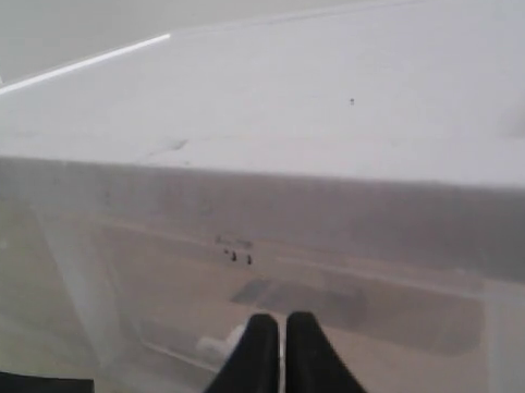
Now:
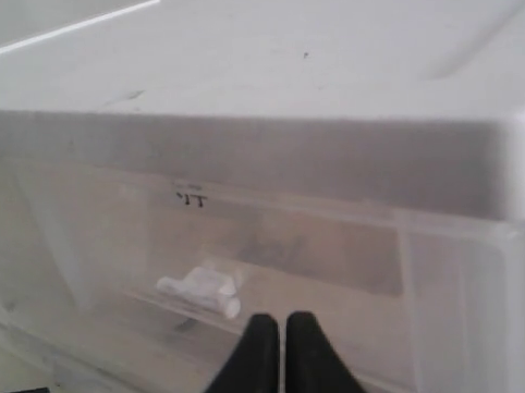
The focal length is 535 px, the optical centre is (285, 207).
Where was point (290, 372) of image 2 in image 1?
on the gripper
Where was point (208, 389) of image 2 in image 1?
on the gripper
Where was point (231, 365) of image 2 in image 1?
on the gripper
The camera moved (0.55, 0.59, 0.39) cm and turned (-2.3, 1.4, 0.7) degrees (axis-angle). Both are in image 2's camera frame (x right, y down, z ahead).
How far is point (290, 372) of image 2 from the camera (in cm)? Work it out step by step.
In image 1: it moves with the camera, so can't triangulate
Depth by eye ≈ 9.4 cm
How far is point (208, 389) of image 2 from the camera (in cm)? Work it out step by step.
In image 1: it moves with the camera, so can't triangulate
Depth by eye ≈ 8.4 cm
